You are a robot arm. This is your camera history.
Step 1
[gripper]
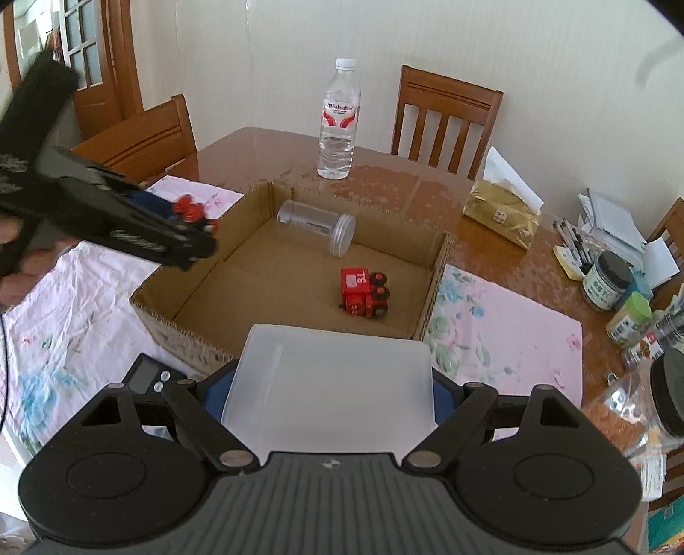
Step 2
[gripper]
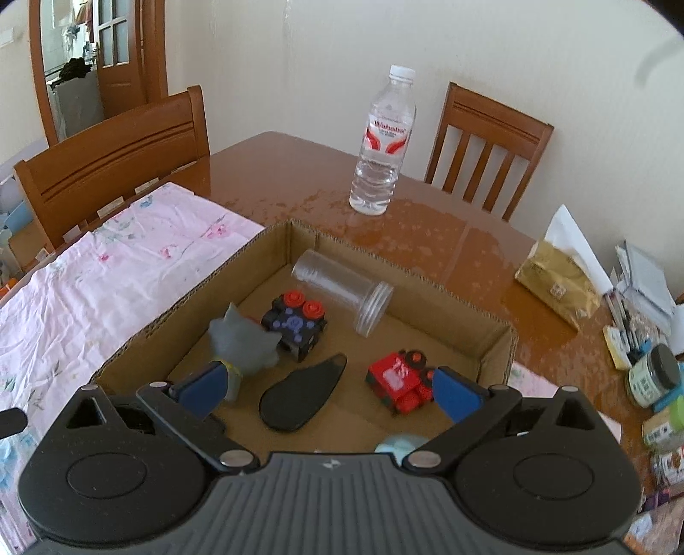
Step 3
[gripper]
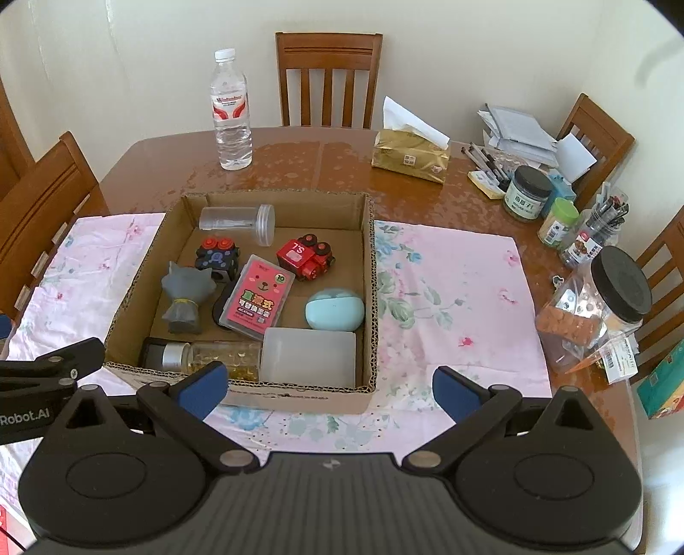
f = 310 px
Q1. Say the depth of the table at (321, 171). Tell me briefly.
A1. Close to 52 cm.

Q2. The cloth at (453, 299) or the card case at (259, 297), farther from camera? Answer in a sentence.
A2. The cloth is farther.

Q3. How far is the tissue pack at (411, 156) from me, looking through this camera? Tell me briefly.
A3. 48 cm, roughly.

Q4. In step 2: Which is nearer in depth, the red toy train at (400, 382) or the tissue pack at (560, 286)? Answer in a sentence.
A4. The red toy train is closer to the camera.

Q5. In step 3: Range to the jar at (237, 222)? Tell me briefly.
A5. Estimated at 37 cm.

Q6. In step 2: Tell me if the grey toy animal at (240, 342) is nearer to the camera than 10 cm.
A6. No.

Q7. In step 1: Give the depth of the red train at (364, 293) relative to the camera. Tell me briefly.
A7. 32 cm.

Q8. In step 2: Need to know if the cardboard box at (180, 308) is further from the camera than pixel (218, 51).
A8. No.

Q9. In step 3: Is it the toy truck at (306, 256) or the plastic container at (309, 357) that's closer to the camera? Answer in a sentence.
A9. I'd say the plastic container.

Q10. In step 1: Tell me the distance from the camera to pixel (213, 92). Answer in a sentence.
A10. It's 134 cm away.

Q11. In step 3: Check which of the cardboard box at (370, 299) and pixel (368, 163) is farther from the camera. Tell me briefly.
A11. Farther: pixel (368, 163)

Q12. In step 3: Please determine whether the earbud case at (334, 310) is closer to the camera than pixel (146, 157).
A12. Yes.

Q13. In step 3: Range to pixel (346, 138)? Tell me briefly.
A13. Roughly 59 cm.

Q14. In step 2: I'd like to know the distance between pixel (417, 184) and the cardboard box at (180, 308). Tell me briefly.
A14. Approximately 47 cm.

